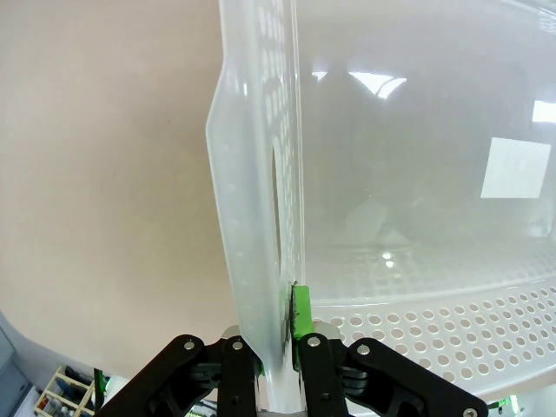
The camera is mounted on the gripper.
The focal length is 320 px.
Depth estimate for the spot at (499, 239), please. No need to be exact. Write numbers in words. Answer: Eighteen centimetres.
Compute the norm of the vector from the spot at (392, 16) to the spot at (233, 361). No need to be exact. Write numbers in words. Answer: Sixteen centimetres.
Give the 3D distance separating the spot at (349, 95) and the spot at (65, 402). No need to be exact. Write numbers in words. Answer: Three hundred thirty-two centimetres.
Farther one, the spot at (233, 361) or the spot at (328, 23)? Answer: The spot at (328, 23).
